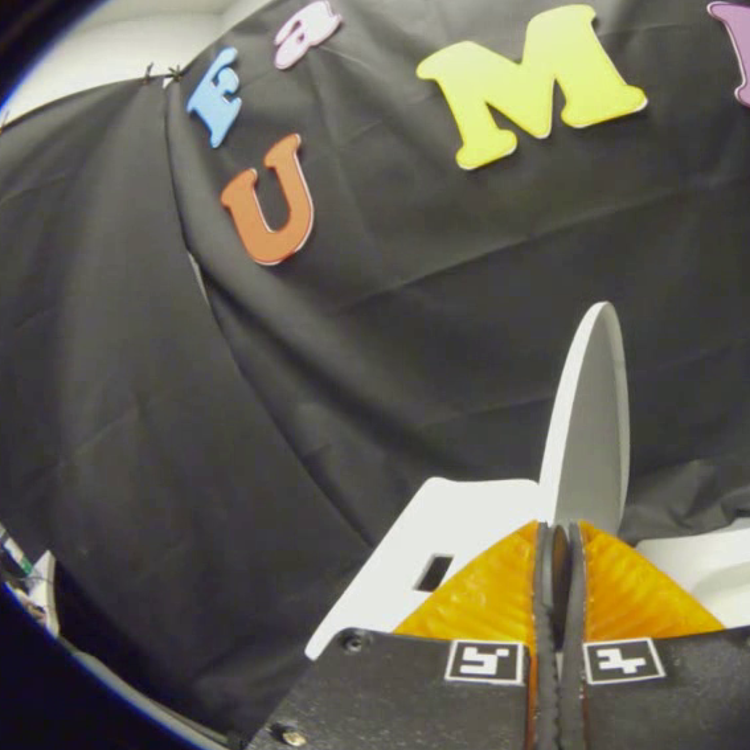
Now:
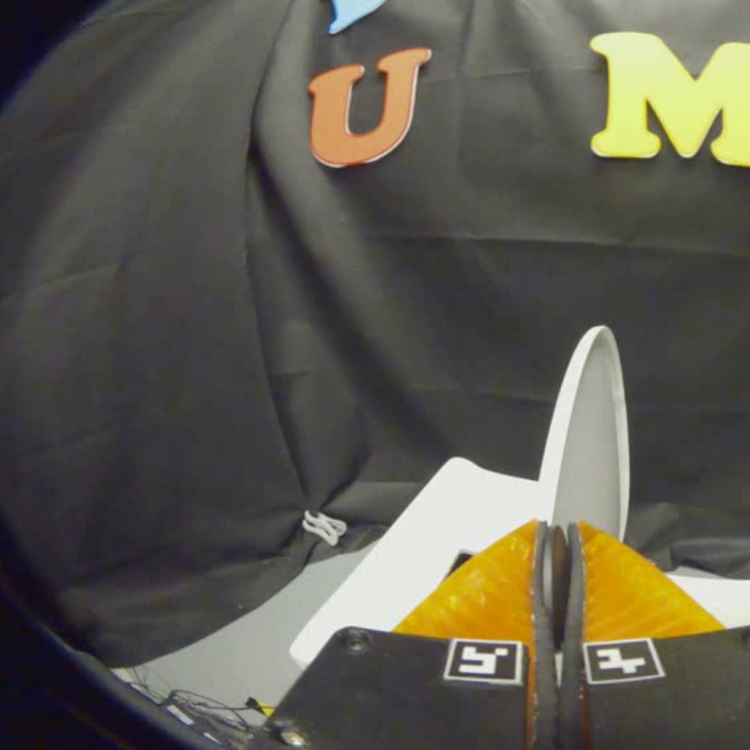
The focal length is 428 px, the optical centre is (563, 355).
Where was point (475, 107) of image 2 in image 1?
[355, 170]
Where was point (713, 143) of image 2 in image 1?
[563, 113]
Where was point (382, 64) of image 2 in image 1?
[268, 160]
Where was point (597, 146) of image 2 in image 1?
[463, 161]
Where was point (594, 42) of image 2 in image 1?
[420, 71]
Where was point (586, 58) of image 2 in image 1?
[422, 87]
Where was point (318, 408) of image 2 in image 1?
[356, 470]
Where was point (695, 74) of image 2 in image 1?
[517, 59]
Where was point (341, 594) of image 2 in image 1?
[345, 599]
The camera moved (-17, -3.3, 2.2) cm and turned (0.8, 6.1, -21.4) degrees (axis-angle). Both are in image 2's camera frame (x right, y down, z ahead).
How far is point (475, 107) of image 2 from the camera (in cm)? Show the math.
Same point in image 1: (355, 170)
Lens distortion: too large to triangulate
Estimated depth ≈ 75.5 cm
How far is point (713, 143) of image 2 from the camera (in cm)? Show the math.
Same point in image 1: (563, 113)
Lens distortion: too large to triangulate
Estimated depth ≈ 69.2 cm
